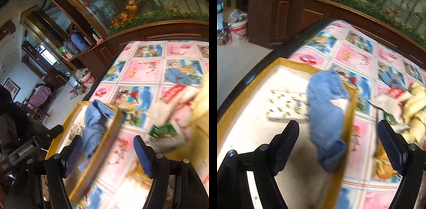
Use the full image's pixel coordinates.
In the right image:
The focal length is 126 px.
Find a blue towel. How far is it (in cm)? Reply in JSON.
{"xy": [327, 109], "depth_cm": 19.4}
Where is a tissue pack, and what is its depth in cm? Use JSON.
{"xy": [287, 106], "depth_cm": 19.7}
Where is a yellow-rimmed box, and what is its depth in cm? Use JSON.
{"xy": [348, 117], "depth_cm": 21.9}
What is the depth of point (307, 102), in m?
0.216
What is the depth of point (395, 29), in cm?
112.5
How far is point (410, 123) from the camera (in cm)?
26.5
